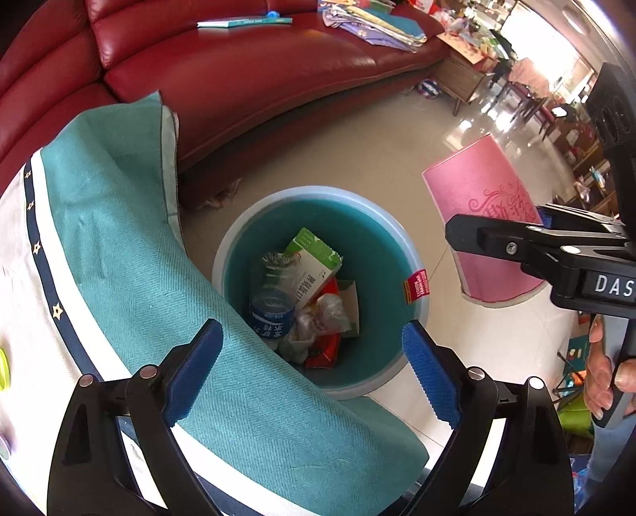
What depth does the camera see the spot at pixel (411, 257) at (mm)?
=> 270 mm.
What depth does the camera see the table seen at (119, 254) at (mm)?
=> 156 mm.
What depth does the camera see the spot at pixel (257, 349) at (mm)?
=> 156 mm.
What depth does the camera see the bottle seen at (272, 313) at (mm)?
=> 312 mm.
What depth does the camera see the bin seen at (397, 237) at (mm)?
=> 280 mm.
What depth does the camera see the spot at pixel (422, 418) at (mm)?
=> 588 mm.
